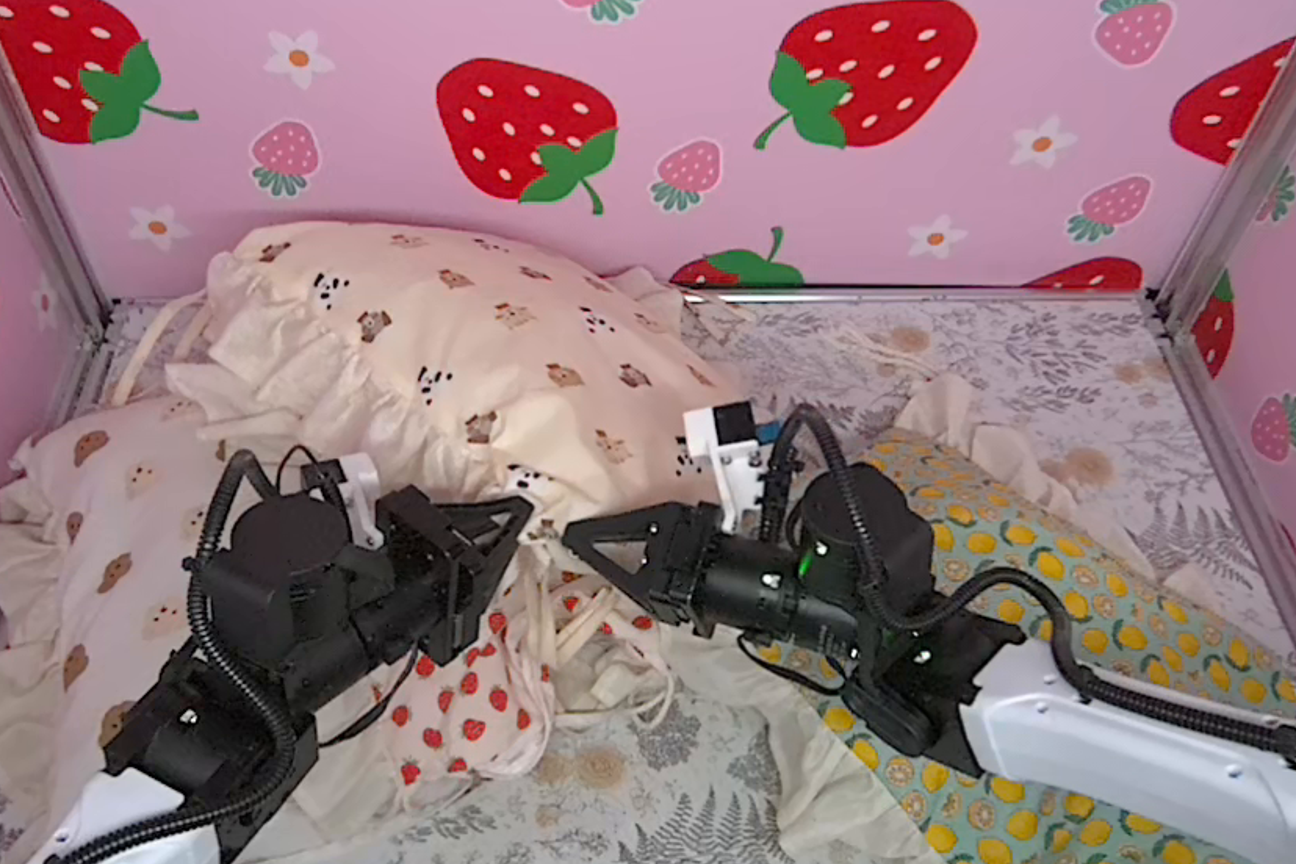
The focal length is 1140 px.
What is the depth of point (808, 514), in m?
0.62
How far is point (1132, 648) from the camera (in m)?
0.85
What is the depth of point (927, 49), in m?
1.05
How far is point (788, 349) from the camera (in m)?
1.21
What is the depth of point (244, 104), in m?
1.09
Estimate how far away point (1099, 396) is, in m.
1.16
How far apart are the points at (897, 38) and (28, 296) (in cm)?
89.1
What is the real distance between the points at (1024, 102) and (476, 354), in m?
0.62
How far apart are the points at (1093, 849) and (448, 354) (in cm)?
58.2
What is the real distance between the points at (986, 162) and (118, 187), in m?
0.88
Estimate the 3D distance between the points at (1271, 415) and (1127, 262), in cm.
22.7
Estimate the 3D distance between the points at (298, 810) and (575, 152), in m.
0.67
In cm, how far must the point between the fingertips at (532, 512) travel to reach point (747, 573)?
14.6
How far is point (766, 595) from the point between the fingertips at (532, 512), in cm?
16.0
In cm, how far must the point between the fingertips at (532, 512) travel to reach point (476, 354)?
16.9
